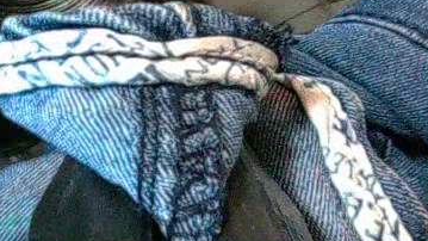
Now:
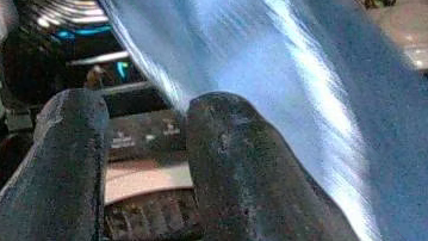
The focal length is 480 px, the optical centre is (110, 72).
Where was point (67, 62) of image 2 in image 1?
hidden
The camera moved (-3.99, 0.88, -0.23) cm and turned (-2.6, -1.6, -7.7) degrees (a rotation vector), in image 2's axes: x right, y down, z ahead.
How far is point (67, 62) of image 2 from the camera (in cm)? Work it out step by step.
In image 1: hidden, so can't triangulate
Depth by eye ≈ 88.3 cm
